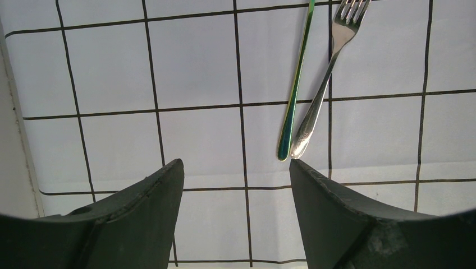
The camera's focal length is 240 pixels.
[request] Can you confirm the jaws are lined up with the silver fork to within 5 cm? Write 1 for yes and 0 for no.
[reply] 0
[request] Which way is the green-handled utensil from the fingertips, left or right, and how far, in centimetres?
[reply] 4.7 cm right or so.
[request] Estimate depth: the silver fork. Report lengths in centimetres.
[reply] I'd say 20.6 cm.
